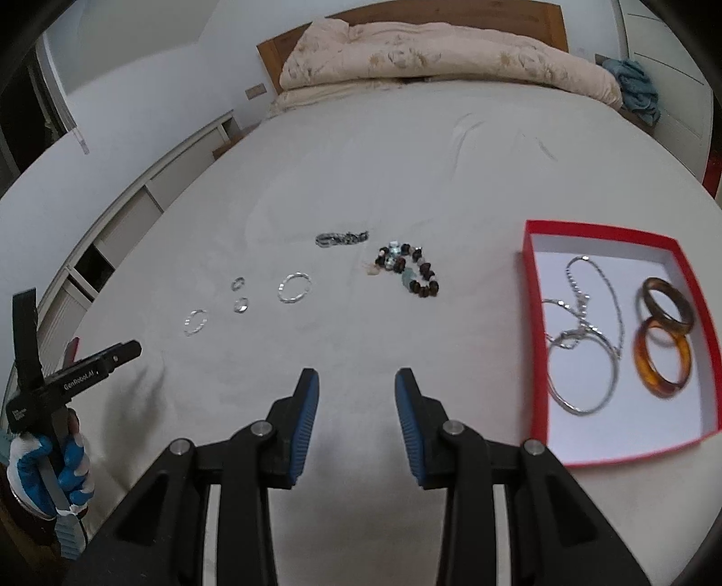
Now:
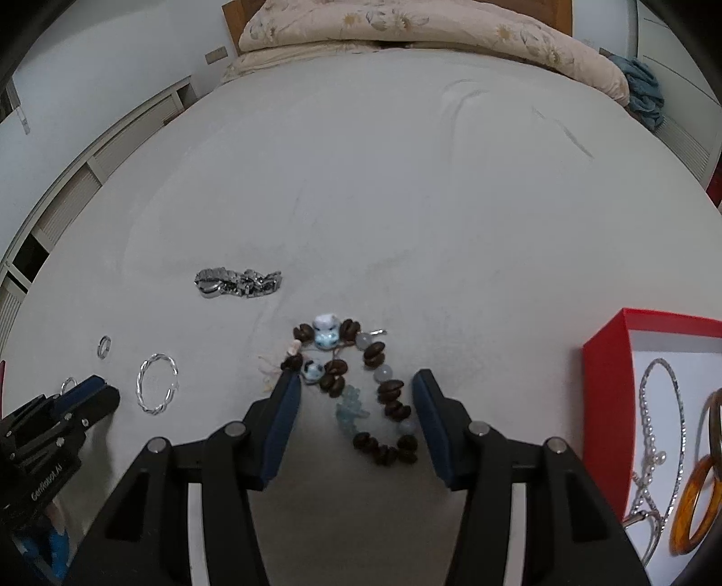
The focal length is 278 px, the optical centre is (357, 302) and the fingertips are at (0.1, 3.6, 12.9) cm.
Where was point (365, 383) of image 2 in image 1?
[413, 267]
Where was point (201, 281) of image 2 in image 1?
[320, 239]
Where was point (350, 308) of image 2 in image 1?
[405, 241]
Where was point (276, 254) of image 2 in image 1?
[363, 224]
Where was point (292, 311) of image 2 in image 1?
[376, 245]
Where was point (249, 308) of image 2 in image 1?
[351, 248]
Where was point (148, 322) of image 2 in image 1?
[282, 264]
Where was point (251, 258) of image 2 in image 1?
[347, 227]
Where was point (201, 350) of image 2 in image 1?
[326, 268]
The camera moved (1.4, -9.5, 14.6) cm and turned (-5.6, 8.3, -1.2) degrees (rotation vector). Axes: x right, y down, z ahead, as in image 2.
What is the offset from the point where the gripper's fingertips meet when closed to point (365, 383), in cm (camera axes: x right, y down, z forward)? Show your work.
Same point in image 1: (413, 267)
Lens distortion: small
With the camera's turn undone = (413, 267) rotated by (5.6, -8.3, 1.2) degrees = (374, 241)
Parallax in y = 241 - 383 = -142 px
Pixels from centre = 241 - 302 = -61 px
Depth = (focal length * move down - pixels from centre * move ahead) / parallax = (278 * (-9.5) - (-61) * 14.6) / (-142) = (-2641 - (-890.6)) / (-142) = -1750.4 / (-142) = 12.3 cm
Right of the camera = (x - centre x) * depth / focal length = (365 - 357) * 12.3 / 278 = 0.4 cm
Down from the camera = (y - centre y) * depth / focal length = (383 - 302) * 12.3 / 278 = 3.6 cm
Offset = (right, down, depth) - fingertips = (0.4, 3.6, 12.3) - (0.1, 3.6, 12.9) = (0.3, 0.0, -0.6) cm
Between the fingers? yes
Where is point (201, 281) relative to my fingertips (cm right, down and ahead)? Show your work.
Same point in image 1: (320, 239)
Lens distortion: too large to triangulate
Estimated depth: about 16.8 cm
Right of the camera: about -10.7 cm
Down from the camera: about -1.5 cm
Offset = (right, down, depth) - fingertips = (-10.7, -1.5, 16.8) - (0.1, 3.6, 12.9) = (-10.8, -5.1, 3.9) cm
Between the fingers? no
